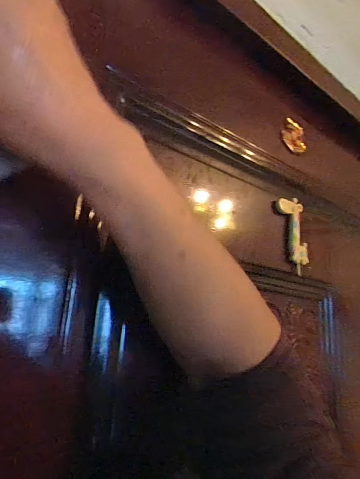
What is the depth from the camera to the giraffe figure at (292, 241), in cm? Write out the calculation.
Edge pixels: (279, 198), (300, 275)
Physical span across the view ~ 10.0 cm
Span in the image = sqrt((300 - 279)**2 + (275 - 198)**2) = 80 px
Focal length ~ 330 px
Depth = focal length * physical span / span in the image = 330 * 10.0 / 80 = 41.2 cm
